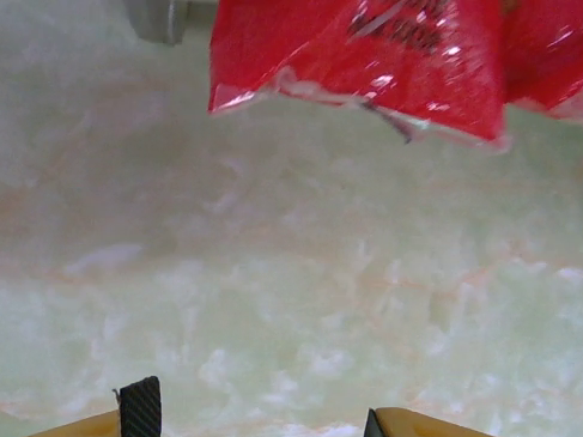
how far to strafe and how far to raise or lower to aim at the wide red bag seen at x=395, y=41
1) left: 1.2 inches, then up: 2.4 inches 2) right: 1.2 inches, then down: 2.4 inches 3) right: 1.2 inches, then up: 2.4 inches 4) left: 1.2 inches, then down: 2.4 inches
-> 3)
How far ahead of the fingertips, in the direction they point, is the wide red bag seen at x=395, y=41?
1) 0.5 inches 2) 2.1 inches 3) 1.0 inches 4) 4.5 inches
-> 2)
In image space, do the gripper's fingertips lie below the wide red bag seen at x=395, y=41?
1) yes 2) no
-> 1)
